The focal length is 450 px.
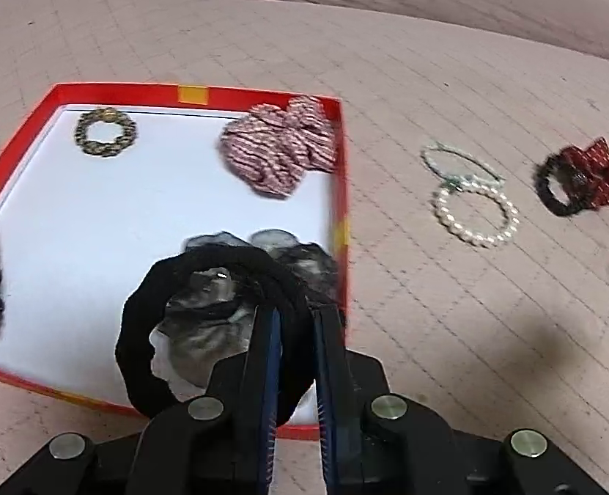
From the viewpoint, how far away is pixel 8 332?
9.13 inches

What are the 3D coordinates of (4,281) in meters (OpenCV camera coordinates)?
(-0.198, 0.028, 0.251)

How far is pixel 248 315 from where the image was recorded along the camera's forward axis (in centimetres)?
22.5

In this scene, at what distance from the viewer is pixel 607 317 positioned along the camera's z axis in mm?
281

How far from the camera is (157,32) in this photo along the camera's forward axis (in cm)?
47.0

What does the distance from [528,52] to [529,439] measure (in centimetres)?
59.3

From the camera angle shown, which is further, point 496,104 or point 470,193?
point 496,104

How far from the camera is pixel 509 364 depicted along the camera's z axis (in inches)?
10.16

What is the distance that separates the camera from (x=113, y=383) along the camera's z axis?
225mm

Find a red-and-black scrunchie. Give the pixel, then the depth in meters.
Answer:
(594,182), 0.341 meters

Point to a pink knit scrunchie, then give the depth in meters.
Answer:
(283, 148), 0.312 meters

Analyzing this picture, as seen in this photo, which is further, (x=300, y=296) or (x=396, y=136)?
(x=396, y=136)

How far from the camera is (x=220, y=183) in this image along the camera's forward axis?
0.323 metres

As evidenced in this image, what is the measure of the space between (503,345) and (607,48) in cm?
59.2

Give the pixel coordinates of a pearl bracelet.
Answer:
[477,212]

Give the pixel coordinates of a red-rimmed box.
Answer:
(253, 216)

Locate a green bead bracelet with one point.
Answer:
[451,160]

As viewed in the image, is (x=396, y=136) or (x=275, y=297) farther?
(x=396, y=136)

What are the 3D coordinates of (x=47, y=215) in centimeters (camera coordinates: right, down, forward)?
(-18.5, -2.0, 28.8)

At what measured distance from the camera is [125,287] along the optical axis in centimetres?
26.2

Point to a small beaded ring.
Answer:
(106,130)

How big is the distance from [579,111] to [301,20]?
1.165 ft

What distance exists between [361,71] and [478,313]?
281mm
